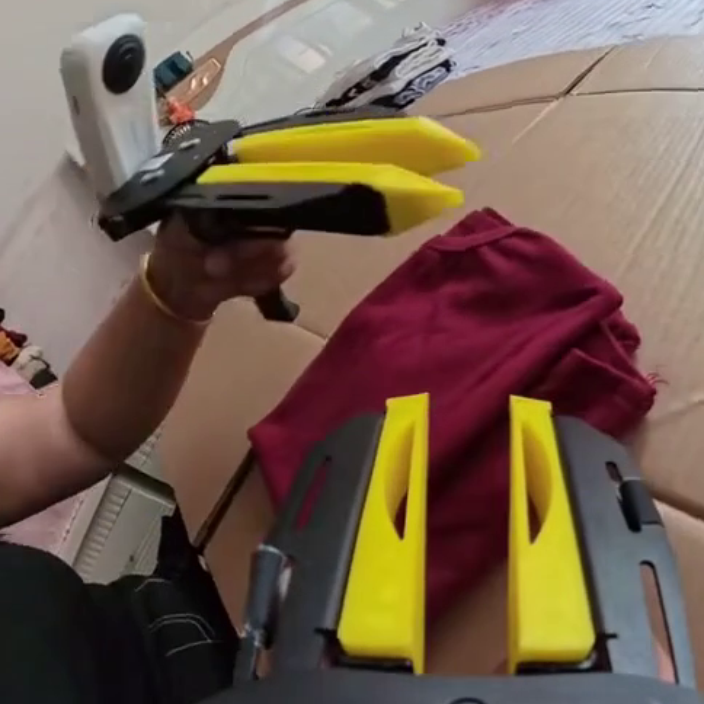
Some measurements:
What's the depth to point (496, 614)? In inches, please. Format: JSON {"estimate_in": 9.0}
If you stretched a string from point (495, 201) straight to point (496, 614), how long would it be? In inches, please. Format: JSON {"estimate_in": 21.3}
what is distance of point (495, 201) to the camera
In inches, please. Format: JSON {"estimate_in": 22.0}
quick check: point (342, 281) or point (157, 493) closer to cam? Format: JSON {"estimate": "point (342, 281)"}
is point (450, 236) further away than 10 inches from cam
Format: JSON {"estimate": true}
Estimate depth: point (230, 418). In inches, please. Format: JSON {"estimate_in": 26.3}
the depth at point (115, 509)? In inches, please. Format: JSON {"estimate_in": 61.9}
